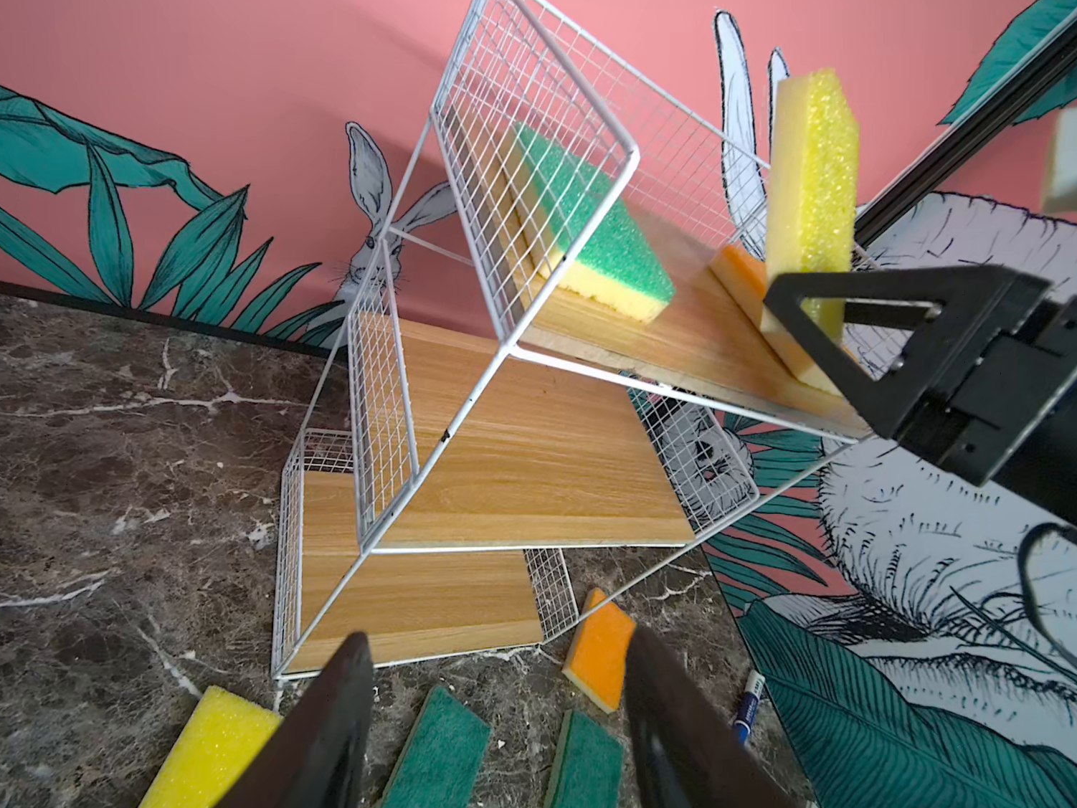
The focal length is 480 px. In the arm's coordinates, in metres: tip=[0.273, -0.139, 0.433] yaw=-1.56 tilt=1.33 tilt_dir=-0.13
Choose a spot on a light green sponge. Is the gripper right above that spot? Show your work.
Light green sponge: at (617, 272)
Going straight down, the gripper lands: below the image
Gap right in the image ≈ 0.057 m
Gap up in the image ≈ 0.155 m
Image right, in the arm's axes = (cos(yaw), sin(yaw)) = (cos(-1.56), sin(-1.56)) = (0.011, -1.000)
Image up, in the arm's axes = (-sin(yaw), cos(yaw)) = (1.000, 0.011)
Move = gap right × image right + gap up × image up = 0.057 × (0.011, -1.000) + 0.155 × (1.000, 0.011) = (0.156, -0.055) m
Goal = tip + move = (0.273, -0.139) + (0.156, -0.055) = (0.429, -0.194) m
Distance to move = √(0.156² + (-0.055)²) = 0.165 m
Lined up (within 0.02 m)? 0.165 ≥ 0.02, so no
